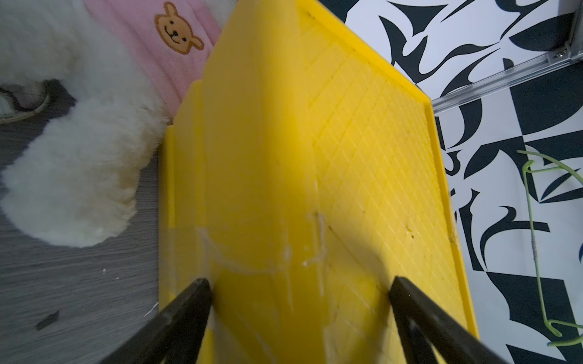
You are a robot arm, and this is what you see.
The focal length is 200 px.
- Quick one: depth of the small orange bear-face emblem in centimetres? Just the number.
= 18
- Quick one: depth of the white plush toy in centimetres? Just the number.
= 14
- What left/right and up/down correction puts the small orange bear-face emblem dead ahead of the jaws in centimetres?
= left by 11 and up by 12
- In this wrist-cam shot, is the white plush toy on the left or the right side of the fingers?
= left
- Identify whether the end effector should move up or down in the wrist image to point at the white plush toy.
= up
